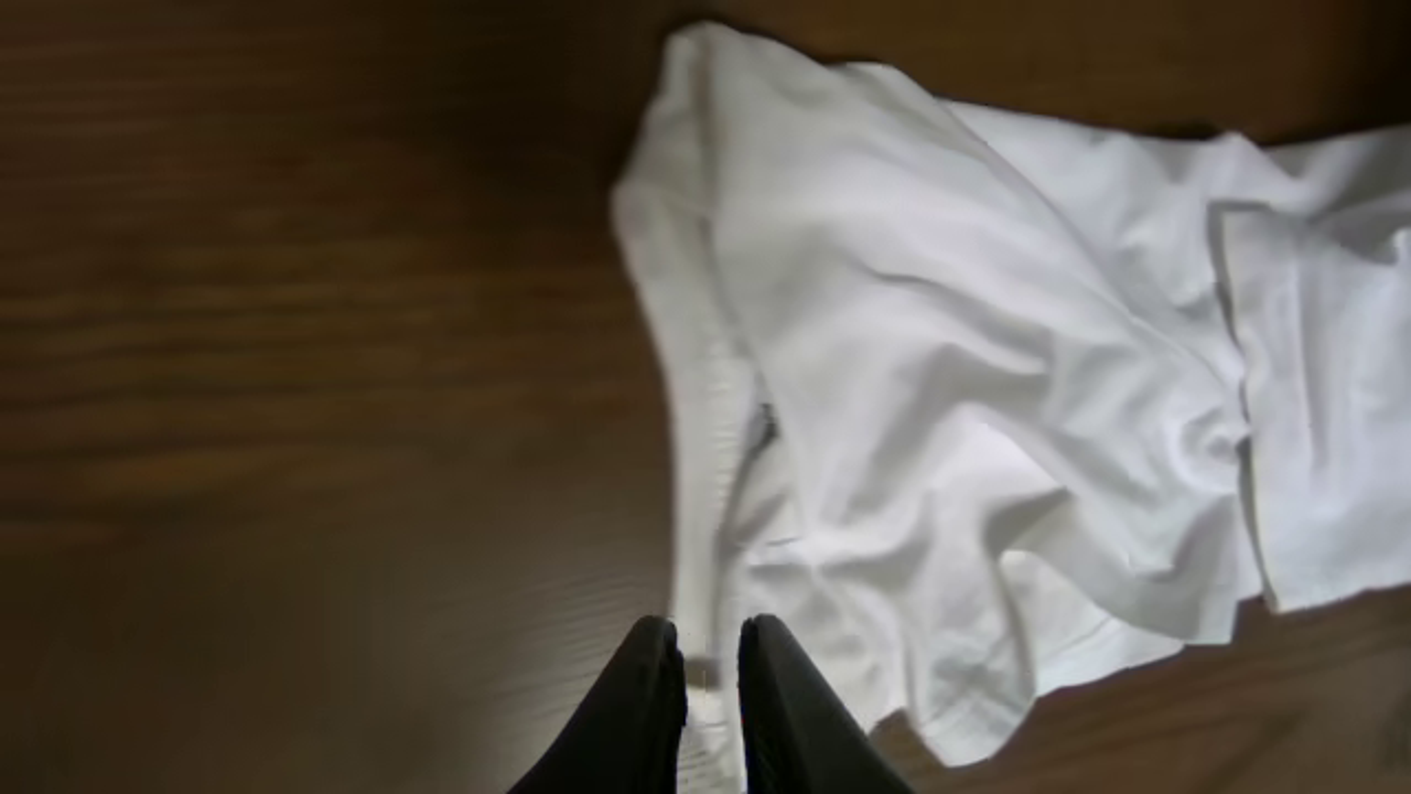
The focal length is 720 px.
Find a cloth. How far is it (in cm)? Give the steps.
Location: (938, 274)
Edge pixels: (1011, 113), (1011, 733)
Span in the image = 733 − 113 = 620 px
Real span ≈ 21.4 cm
Depth = focal length × real span / span in the image = 720 × 21.4 / 620 = 24.9 cm
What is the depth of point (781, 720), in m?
0.067
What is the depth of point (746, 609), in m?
0.230
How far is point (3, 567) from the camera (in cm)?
20.1
